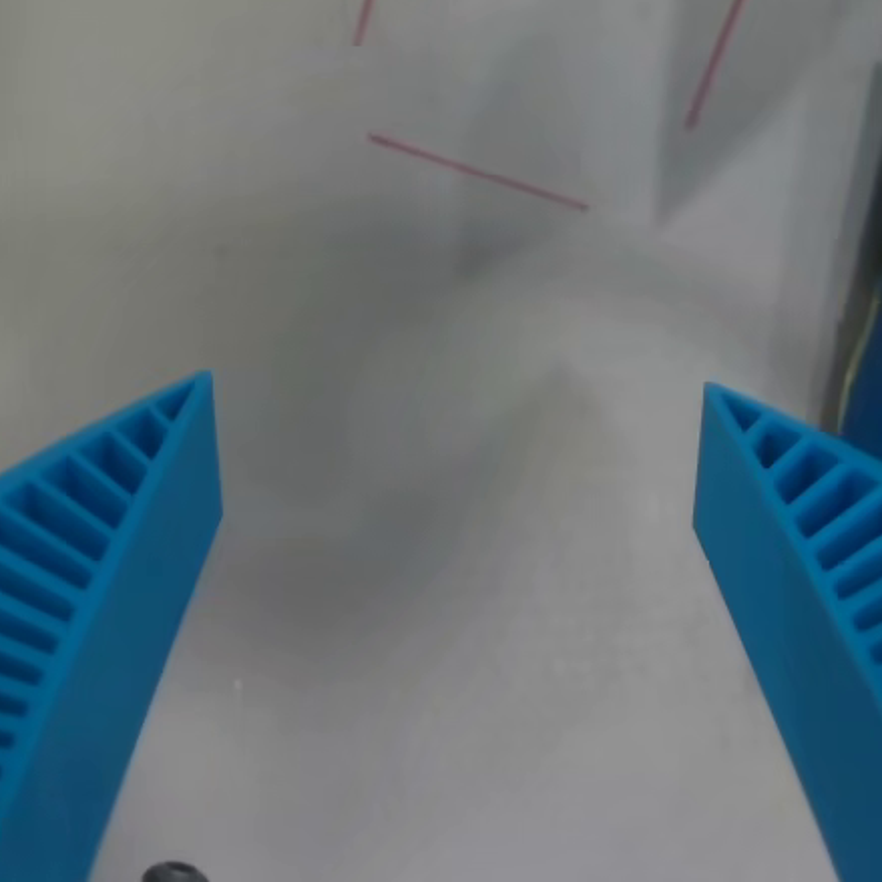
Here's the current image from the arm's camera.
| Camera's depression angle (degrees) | 64 degrees |
